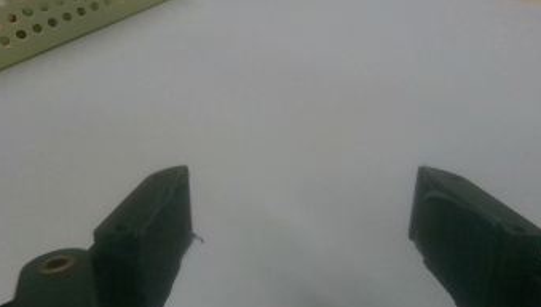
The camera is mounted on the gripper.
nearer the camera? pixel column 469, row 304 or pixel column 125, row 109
Pixel column 469, row 304
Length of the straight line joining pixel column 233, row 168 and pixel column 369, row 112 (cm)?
9.8 cm
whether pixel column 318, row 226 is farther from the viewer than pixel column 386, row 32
No
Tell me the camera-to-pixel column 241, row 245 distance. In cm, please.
16.6 cm
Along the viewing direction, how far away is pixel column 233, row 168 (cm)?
20.4 cm
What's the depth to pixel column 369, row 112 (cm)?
23.1 cm
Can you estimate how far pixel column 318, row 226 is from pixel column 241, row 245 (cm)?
3.9 cm
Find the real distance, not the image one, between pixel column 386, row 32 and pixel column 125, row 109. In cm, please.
23.1 cm
